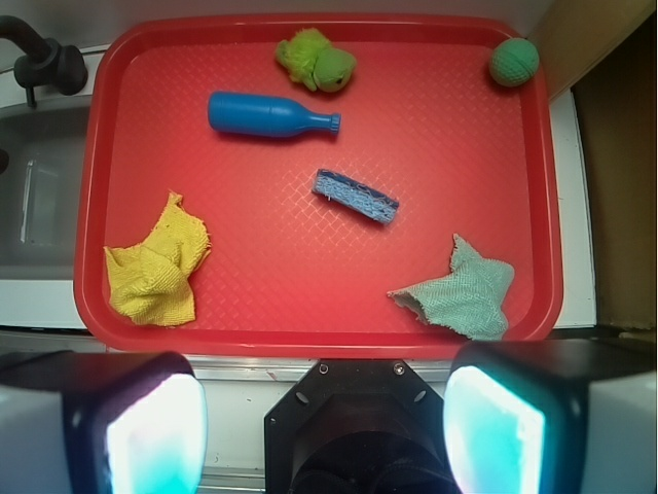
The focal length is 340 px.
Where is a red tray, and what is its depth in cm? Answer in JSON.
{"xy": [293, 282], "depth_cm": 34.4}
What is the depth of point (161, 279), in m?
0.31
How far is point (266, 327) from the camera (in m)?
0.34
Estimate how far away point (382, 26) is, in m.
0.35
